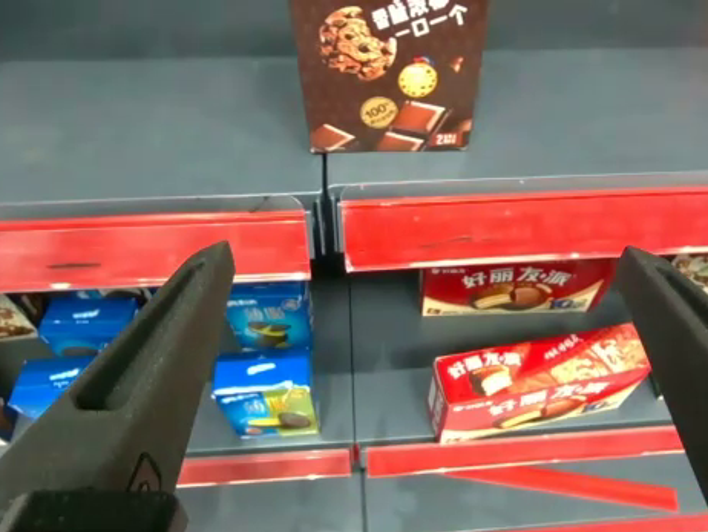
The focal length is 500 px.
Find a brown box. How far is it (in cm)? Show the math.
Position in the image: (388, 69)
Edges: (301, 76), (478, 76)
Span in pixels = 478 - 301 = 177 px
True span ≈ 9.6 cm
Depth = focal length · true span / span in pixels = 500 · 9.6 / 177 = 27.1 cm
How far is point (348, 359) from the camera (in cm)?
68.0
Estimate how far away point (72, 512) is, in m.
0.061
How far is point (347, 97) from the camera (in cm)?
27.1
